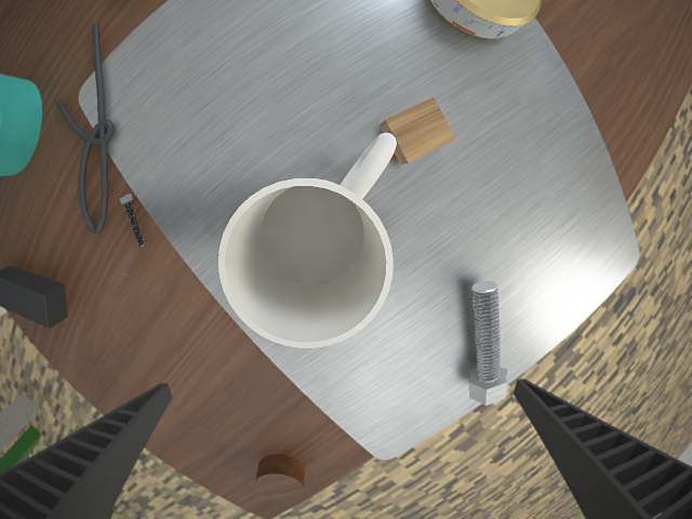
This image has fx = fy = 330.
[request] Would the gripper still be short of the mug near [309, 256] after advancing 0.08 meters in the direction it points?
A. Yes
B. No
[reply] A.
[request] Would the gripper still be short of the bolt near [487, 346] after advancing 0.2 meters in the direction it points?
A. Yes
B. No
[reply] B.
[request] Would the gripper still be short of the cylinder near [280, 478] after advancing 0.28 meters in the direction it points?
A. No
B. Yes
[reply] A.
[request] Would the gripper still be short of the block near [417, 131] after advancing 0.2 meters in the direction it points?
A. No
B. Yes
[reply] A.
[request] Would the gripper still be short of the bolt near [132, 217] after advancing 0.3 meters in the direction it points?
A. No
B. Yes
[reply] A.
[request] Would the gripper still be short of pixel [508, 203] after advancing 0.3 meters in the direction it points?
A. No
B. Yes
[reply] A.
